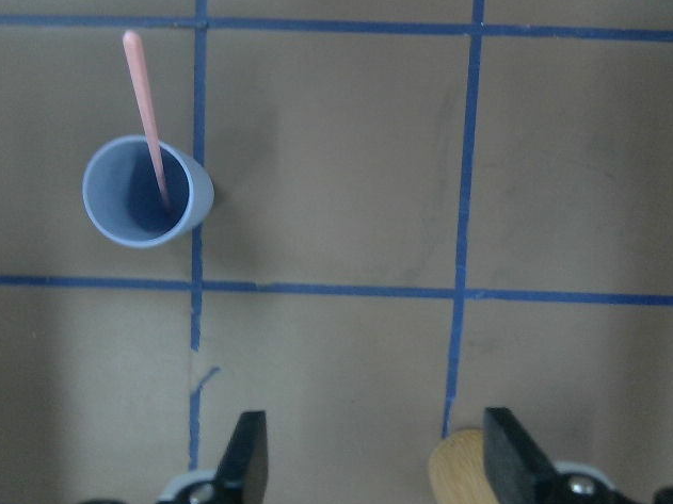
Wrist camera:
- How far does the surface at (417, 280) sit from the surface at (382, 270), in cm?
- Around 3.4 cm, point to point.
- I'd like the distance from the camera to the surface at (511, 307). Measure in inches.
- It's 18.2 in away.
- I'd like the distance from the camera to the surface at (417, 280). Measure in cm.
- Depth: 46.0 cm.
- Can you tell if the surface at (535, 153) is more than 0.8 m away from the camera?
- No
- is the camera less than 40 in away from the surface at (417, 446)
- Yes
